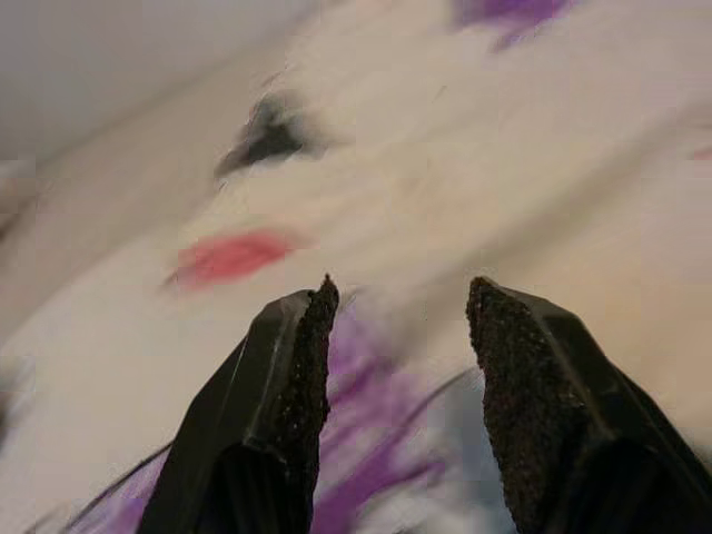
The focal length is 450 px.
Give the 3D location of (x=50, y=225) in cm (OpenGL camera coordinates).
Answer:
(-59.2, 7.6, -87.8)

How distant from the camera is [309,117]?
421 millimetres

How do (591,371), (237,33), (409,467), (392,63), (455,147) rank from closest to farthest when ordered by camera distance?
1. (591,371)
2. (409,467)
3. (455,147)
4. (392,63)
5. (237,33)

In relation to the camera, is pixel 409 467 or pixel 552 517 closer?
pixel 552 517

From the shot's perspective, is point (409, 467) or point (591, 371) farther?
point (409, 467)

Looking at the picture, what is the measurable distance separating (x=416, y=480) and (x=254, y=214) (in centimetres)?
25.3

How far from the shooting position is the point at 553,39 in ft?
1.00

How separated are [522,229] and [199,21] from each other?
3.018 ft

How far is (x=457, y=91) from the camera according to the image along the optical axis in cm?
32.2

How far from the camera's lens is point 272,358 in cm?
7.1

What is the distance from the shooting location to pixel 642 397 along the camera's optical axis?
0.06m

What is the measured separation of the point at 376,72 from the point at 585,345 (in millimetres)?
392

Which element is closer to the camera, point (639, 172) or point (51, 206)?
point (639, 172)

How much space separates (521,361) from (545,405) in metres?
0.01

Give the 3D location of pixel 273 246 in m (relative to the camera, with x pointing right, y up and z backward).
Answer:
(-0.054, 0.012, -0.299)

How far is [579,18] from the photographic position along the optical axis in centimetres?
30.3

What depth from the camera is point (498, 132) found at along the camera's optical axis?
0.27m

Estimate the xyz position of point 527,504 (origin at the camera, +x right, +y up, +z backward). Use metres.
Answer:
(0.028, -0.039, -0.074)

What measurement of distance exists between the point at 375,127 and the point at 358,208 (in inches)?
3.63

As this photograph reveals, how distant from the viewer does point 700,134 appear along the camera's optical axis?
19.6 centimetres

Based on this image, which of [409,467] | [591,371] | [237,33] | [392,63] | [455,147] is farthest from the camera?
[237,33]

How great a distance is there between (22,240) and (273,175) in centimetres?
79.6

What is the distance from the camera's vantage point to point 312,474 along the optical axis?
0.08 m
